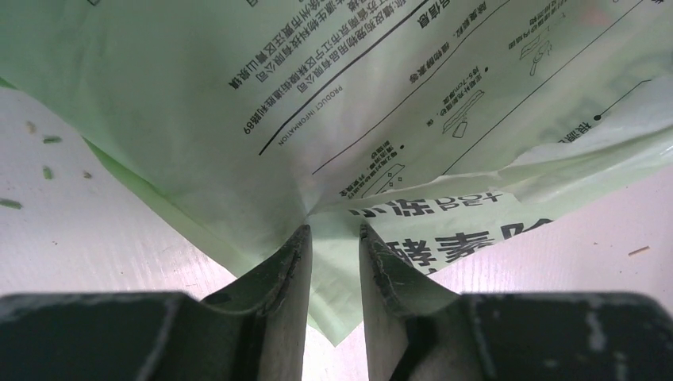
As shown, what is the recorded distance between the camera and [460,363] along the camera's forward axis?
0.04 metres

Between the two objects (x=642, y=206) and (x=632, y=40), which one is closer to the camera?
(x=632, y=40)

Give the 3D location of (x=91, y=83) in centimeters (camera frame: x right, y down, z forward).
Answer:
(-8.3, -3.6, 11.3)

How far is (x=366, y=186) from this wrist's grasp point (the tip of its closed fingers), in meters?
0.02

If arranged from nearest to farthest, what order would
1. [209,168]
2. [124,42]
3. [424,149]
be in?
[124,42], [209,168], [424,149]

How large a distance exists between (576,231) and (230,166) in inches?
7.69

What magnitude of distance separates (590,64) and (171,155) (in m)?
0.20

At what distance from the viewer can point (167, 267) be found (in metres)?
0.14

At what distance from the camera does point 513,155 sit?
0.17 metres

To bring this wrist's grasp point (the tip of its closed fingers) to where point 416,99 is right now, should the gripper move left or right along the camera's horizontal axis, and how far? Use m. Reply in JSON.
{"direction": "right", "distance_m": 0.034}

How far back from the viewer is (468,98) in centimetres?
14.7

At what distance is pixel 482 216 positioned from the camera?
0.17 metres

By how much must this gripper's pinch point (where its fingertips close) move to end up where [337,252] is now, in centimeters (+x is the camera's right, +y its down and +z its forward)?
(0.1, 1.1, 1.2)

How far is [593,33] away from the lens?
0.514 ft

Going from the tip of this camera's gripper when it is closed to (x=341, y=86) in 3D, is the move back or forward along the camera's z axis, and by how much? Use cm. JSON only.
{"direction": "back", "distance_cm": 1.9}

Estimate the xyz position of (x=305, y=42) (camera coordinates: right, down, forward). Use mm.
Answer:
(-12, -54, 123)

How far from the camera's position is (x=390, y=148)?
0.15 meters

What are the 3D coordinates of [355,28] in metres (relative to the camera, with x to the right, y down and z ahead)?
(0.006, -0.060, 0.125)

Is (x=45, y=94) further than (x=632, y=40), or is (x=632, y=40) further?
(x=632, y=40)

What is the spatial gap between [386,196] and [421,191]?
0.02m

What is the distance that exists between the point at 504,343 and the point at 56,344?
0.04m

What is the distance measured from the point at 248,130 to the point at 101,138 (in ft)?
0.17

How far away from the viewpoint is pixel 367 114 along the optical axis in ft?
0.46

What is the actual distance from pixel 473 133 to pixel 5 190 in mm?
185

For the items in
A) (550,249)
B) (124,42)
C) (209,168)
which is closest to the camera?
(124,42)

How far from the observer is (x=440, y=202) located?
0.16 meters

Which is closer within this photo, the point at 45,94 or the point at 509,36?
the point at 45,94
